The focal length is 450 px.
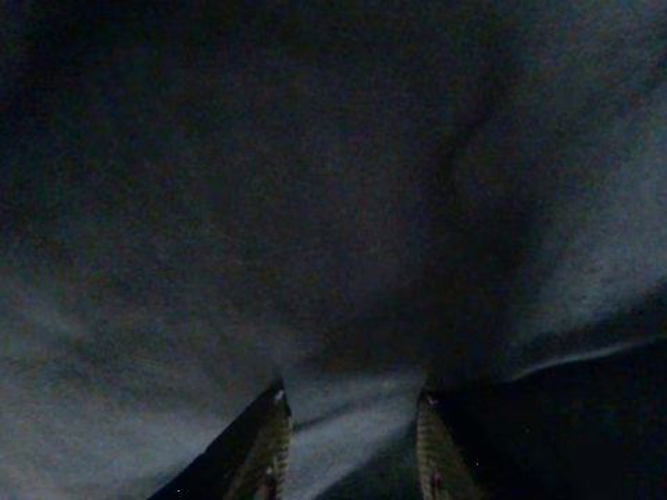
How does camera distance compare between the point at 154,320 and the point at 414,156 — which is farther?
the point at 154,320

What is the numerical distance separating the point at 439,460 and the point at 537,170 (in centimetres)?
5.4

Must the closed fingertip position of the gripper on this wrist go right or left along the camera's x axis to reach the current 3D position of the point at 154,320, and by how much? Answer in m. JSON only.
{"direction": "left", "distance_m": 0.041}

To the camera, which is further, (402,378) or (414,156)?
(402,378)

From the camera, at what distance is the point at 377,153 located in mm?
75

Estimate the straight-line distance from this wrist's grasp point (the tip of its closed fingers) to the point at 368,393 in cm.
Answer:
0.8

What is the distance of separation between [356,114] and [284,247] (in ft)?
0.094

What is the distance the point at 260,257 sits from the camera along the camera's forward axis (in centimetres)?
8.7

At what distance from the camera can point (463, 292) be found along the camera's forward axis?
0.291 feet

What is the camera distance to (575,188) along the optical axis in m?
0.078

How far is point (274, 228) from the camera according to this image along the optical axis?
0.084 m

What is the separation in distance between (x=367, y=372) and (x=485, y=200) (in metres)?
0.045

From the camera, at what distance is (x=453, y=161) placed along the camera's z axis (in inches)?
2.99

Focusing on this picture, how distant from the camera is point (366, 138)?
7.4 cm

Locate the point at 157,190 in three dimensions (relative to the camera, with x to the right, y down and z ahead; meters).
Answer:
(-0.032, -0.011, 0.084)

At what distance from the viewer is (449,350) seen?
0.095m

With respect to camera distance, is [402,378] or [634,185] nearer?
[634,185]

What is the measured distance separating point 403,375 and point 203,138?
63 mm

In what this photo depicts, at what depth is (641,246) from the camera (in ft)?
0.265

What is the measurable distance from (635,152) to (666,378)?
0.048m

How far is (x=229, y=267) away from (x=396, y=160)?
0.038 meters

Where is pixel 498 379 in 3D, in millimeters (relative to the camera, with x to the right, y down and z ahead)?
(36, 28, 96)

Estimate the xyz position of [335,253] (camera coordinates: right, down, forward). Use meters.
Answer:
(0.001, 0.001, 0.085)

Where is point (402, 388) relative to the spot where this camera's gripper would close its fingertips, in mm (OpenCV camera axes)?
(12, -4, 5)
